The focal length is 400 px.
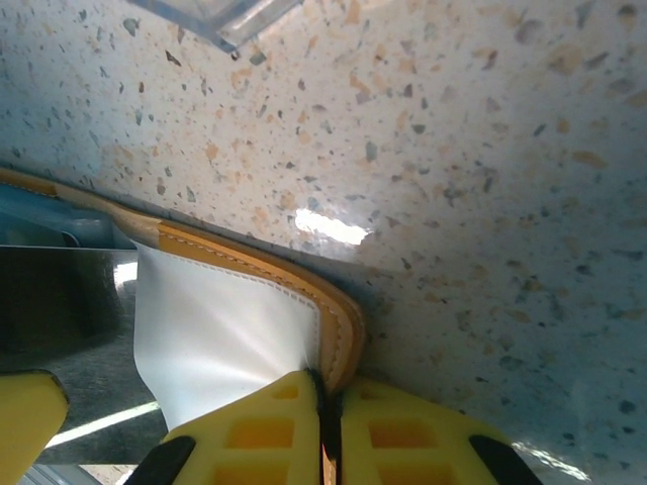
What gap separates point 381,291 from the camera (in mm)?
77

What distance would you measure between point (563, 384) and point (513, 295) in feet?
0.060

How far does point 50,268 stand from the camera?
0.105 m

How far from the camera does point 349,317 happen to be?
0.252 feet

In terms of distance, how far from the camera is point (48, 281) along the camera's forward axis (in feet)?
0.349

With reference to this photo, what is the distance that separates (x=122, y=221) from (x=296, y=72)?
64mm

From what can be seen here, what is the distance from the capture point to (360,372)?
88 mm

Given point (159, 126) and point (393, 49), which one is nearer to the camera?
point (393, 49)

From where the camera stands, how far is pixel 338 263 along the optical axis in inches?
3.12

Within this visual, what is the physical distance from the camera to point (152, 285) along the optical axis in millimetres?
102

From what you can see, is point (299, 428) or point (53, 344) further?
point (53, 344)

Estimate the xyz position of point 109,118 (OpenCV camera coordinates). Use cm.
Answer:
(-5.2, -3.1, 9.4)

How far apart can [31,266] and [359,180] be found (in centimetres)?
9.0

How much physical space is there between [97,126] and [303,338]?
0.239 feet

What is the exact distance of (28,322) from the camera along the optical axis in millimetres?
108

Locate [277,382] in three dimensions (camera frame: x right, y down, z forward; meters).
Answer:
(-0.010, 0.029, 0.083)

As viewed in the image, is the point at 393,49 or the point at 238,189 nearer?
the point at 393,49

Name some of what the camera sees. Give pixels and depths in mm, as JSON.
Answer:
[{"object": "card holder", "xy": [233, 323], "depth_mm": 94}, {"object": "bench", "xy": [455, 152], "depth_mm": 60}]
